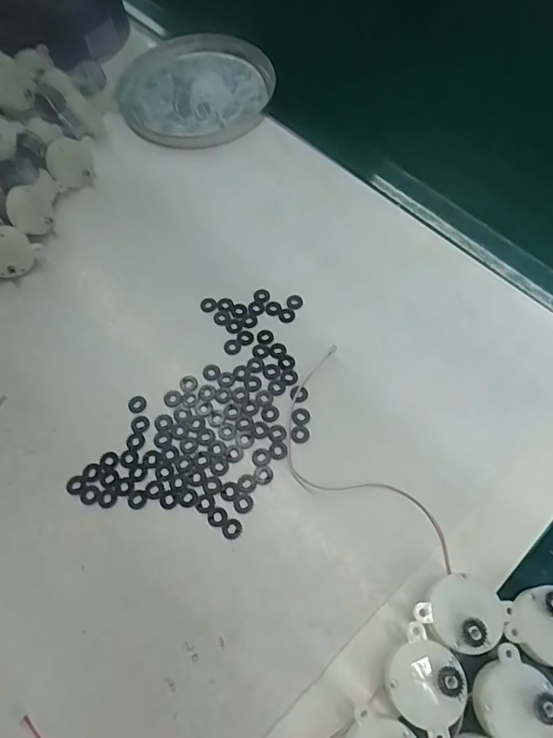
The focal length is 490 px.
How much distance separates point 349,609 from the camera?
24.1cm

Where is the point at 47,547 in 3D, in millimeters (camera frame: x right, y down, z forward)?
(-119, 92, 253)

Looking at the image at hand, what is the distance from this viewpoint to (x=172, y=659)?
232 millimetres

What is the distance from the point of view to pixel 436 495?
0.266 m

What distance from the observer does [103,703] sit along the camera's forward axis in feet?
0.736

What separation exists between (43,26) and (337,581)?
471mm

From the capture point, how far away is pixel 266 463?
27.4cm

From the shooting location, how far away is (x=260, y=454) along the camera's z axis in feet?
0.903

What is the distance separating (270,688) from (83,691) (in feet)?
0.285

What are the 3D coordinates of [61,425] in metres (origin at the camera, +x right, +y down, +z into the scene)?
(-0.126, 0.033, 0.285)

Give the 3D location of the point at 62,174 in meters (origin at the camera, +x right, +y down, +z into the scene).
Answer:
(-0.159, -0.144, 0.362)

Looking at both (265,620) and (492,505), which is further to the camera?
(492,505)

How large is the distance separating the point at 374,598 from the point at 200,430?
0.128 m

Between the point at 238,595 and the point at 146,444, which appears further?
the point at 146,444

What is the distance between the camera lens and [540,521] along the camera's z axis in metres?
0.258

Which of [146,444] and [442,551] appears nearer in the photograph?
[442,551]

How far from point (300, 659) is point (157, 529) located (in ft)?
0.316

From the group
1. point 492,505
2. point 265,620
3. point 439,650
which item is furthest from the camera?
point 492,505

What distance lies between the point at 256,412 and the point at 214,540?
75mm

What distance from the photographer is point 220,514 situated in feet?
0.863

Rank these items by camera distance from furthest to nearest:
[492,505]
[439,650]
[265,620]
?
[492,505] → [265,620] → [439,650]

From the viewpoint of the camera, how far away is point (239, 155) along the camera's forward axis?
38.6cm

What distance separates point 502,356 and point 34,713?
0.314 meters
